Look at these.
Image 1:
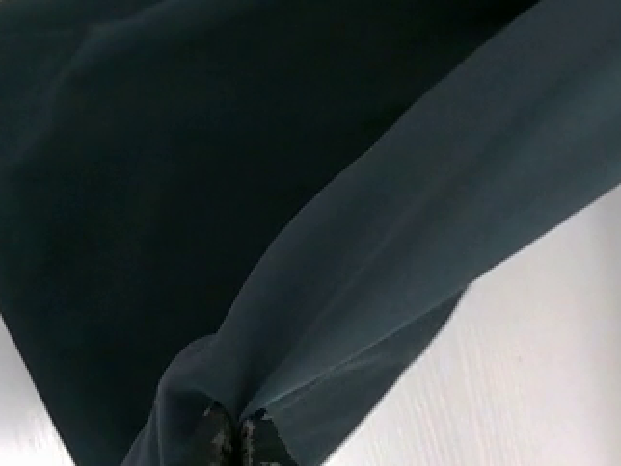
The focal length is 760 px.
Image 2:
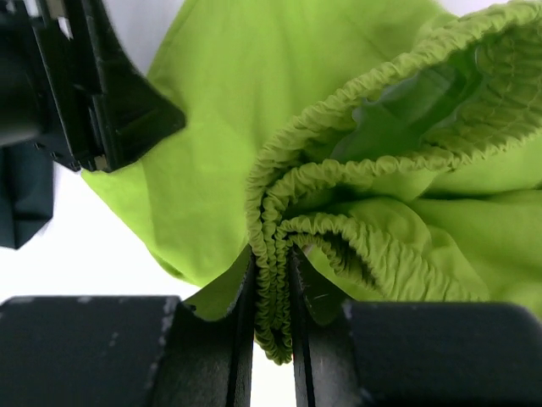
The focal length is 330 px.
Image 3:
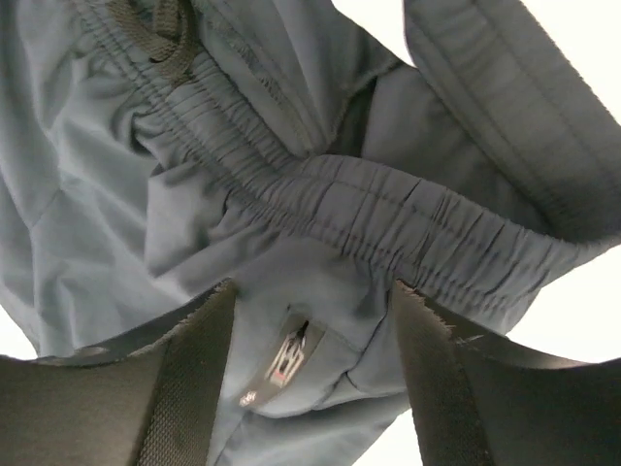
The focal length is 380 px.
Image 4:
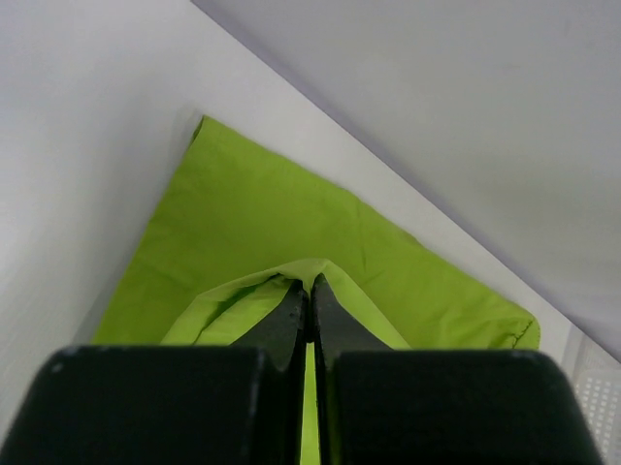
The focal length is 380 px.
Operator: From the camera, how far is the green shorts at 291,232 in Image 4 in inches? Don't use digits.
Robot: Fifteen inches.
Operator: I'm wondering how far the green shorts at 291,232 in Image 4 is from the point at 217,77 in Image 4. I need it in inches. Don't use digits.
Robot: Six inches.
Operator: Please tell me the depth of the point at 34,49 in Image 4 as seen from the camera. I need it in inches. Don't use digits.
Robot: Eleven inches.
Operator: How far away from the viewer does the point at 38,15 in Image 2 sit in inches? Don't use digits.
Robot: Six inches.
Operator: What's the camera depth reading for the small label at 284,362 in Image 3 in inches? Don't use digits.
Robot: Seven inches.
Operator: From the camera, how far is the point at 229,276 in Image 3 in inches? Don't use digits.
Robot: Six inches.
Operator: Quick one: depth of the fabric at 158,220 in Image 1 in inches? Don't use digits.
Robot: Fifteen inches.
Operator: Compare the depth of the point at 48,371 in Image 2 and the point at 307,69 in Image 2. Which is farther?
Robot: The point at 307,69 in Image 2.
